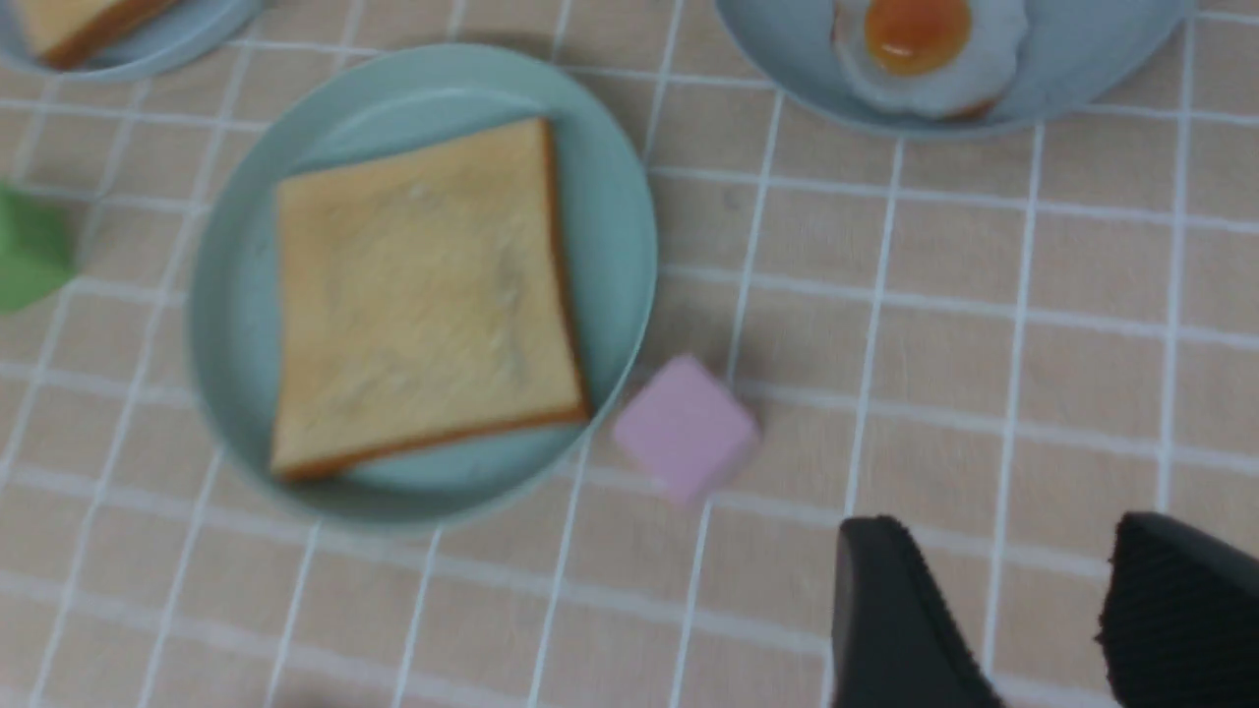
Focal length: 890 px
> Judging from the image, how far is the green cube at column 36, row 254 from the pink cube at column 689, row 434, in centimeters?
About 28.4 cm.
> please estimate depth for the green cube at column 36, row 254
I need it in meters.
About 0.367 m.
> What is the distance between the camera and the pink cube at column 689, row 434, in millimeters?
About 287 mm.
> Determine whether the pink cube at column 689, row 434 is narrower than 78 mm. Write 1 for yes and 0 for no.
1
